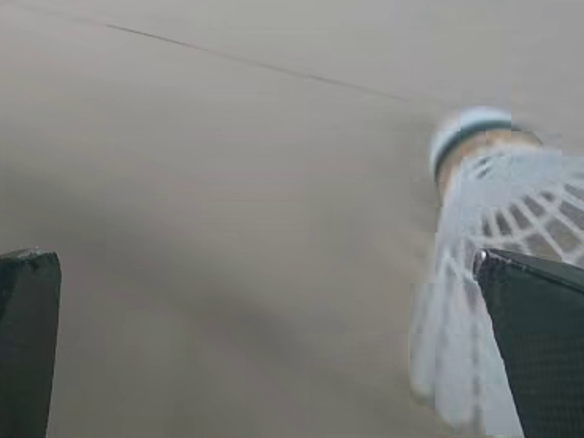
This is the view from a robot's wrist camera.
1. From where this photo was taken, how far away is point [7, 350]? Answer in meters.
Approx. 0.070 m.
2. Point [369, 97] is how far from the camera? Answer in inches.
Approx. 7.2 in.
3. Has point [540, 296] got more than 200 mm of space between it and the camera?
No.
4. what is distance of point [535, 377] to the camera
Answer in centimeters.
Approx. 9.0 cm.
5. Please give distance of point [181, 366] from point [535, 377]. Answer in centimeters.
Approx. 6.2 cm.
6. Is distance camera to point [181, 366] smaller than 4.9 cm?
No.
